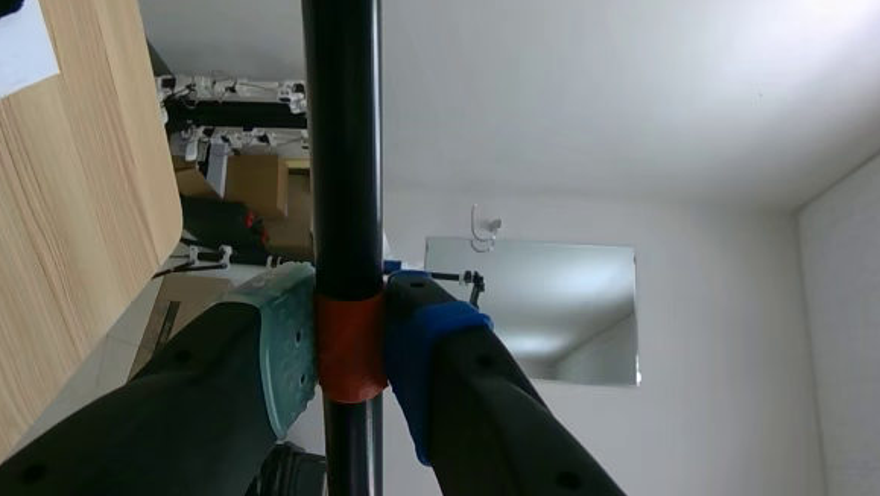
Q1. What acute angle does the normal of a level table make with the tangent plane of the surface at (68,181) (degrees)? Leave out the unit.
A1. 90

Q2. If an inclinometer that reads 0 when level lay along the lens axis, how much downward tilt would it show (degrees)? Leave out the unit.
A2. 3

